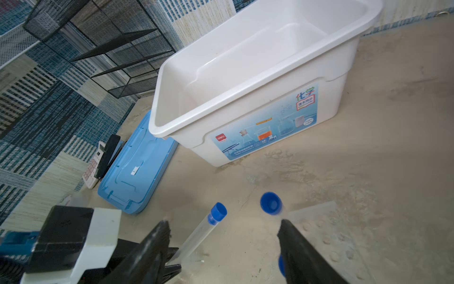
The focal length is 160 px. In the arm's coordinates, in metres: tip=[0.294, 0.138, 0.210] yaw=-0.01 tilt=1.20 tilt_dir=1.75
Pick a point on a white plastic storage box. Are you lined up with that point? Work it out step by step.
White plastic storage box: pixel (249, 86)
Going straight down, the gripper lands at: (280, 259)
Offset right in the picture ~ 0.026 m (measured in the arm's xy plane; from this camera angle, the point appears left of the landing spot)
Offset up in the picture ~ 0.150 m
Picture right, in the arm's axes = (cos(yaw), sin(yaw)) = (cos(-0.01), sin(-0.01)) = (1.000, -0.010)
Picture up, in the arm's axes = (-sin(yaw), cos(yaw)) = (0.010, 1.000)
Move = offset right * picture right + offset up * picture up = 0.026 * (1.000, -0.010) + 0.150 * (0.010, 1.000) = (0.028, 0.150) m
New position = tip + move = (0.294, 0.138) + (0.028, 0.150) = (0.322, 0.288) m
Distance to move = sqrt(0.028**2 + 0.150**2) = 0.153 m
Lined up (within 0.02 m)? 0.153 >= 0.02, so no
